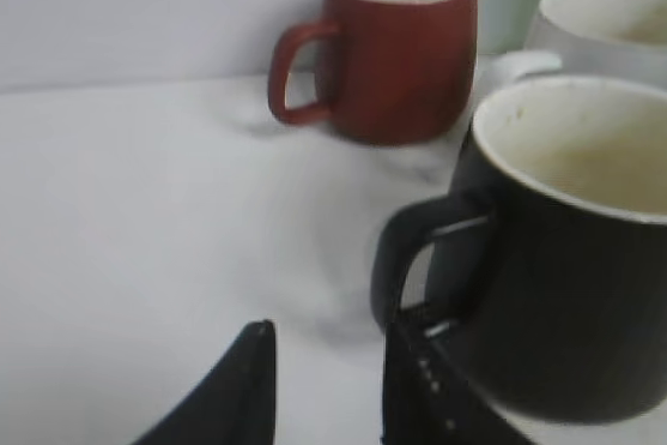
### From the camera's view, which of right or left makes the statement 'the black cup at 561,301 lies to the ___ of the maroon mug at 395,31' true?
Right

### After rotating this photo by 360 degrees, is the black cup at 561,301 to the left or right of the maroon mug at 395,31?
Right

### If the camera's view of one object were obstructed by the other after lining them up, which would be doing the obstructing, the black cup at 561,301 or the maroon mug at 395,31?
The black cup

